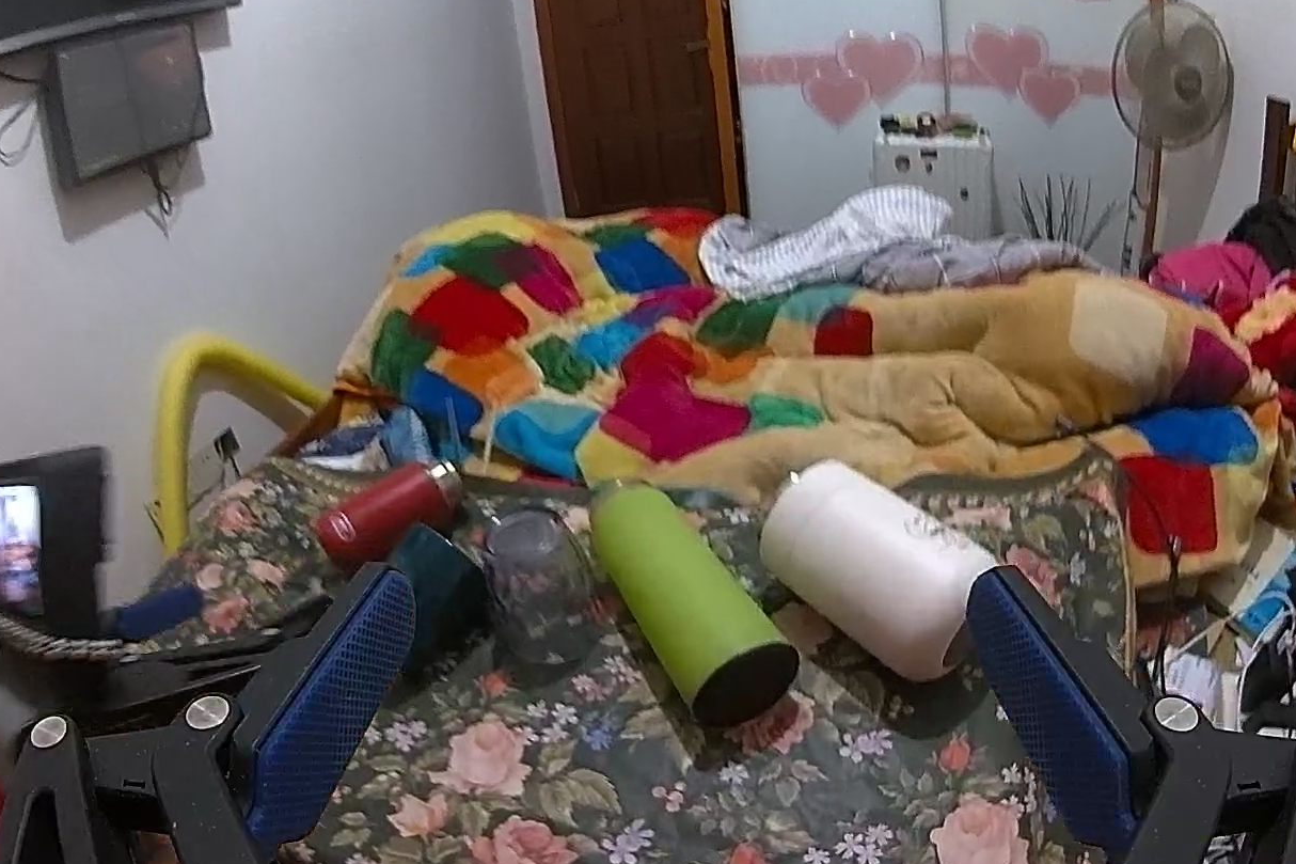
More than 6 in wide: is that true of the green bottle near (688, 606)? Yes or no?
No.

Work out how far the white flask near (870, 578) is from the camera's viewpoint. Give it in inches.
13 in.

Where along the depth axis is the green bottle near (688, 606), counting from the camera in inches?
14 in.

